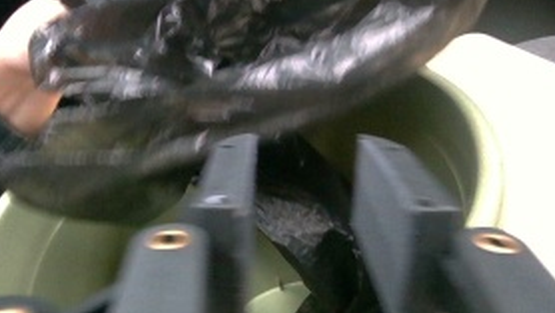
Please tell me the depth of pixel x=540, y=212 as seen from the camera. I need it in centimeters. ~37.1 centimeters
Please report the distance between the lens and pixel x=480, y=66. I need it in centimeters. ~57.3 centimeters
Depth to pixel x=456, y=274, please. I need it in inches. ~2.6 inches
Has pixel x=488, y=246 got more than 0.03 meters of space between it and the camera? yep
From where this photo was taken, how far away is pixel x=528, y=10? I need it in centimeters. ~147.7 centimeters
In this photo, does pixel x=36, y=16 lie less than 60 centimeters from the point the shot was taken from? yep
